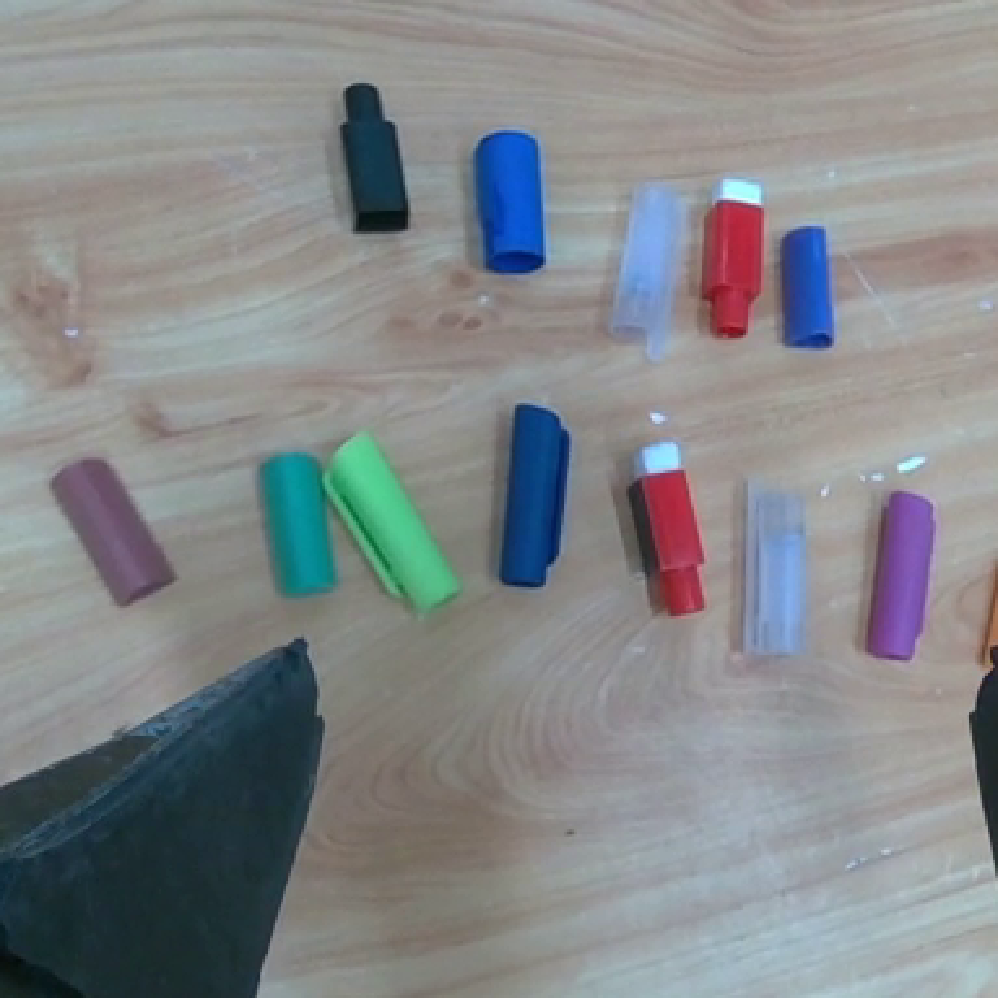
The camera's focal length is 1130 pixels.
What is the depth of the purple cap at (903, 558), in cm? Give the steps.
Actual size ≈ 4.2 cm
Opposite edges: (891, 659), (912, 494)
Size in pixels = sqrt((912 - 891)^2 + (659 - 494)^2) = 166 px
Depth = focal length * actual size / size in pixels = 1130 * 4.2 / 166 = 28.6 cm
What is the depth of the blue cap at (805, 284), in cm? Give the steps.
Actual size ≈ 3.2 cm
Opposite edges: (802, 227), (810, 346)
Size in pixels = sqrt((810 - 802)^2 + (346 - 227)^2) = 119 px
Depth = focal length * actual size / size in pixels = 1130 * 3.2 / 119 = 30.4 cm
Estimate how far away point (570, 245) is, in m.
0.283
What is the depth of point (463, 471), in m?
0.265
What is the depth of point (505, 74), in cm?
28.7
